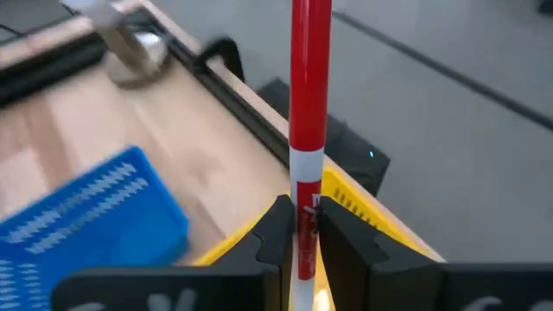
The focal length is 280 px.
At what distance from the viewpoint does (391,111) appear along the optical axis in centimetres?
146.5

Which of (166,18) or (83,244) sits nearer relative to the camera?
(83,244)

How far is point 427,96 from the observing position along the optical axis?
59.25 inches

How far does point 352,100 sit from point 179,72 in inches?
49.16

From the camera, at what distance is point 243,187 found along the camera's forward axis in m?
0.305

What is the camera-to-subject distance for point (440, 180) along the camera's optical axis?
1.226m

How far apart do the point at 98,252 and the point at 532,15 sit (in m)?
2.631

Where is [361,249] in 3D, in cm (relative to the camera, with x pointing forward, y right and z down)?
(6.5, 2.0, 2.1)

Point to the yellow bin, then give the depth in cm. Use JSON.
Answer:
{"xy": [367, 212], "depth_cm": 22.5}

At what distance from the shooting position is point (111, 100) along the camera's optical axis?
0.397 m

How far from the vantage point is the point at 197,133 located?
35.2 cm

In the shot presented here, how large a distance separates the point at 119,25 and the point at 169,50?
79mm

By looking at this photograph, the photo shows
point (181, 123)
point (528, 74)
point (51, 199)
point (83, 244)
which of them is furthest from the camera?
point (528, 74)

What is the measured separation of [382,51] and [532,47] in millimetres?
876

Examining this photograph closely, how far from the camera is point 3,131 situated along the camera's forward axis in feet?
1.238

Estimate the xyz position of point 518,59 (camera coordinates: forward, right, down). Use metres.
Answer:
(1.618, 1.404, -0.570)

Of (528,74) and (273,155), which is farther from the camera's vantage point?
(528,74)

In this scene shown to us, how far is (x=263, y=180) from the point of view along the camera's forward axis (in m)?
0.307

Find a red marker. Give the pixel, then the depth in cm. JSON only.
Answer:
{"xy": [308, 78], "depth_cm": 7.7}
